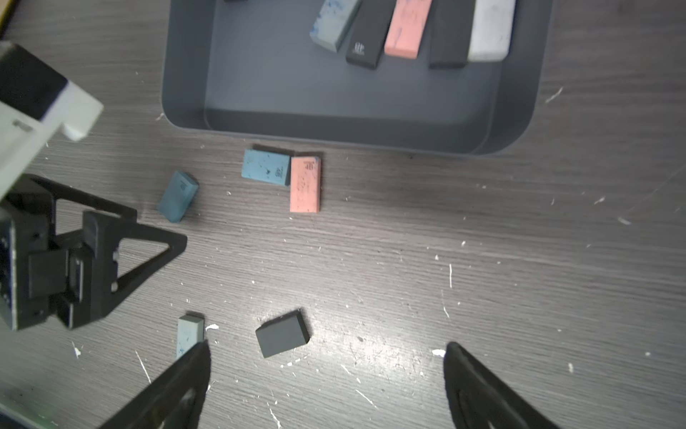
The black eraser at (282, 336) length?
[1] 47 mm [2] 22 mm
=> [1]
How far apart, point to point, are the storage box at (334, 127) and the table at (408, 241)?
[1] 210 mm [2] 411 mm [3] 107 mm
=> [3]
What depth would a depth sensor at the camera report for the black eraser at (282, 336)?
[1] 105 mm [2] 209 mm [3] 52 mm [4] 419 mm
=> [2]
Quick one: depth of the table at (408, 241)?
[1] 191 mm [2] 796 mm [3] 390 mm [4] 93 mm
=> [1]
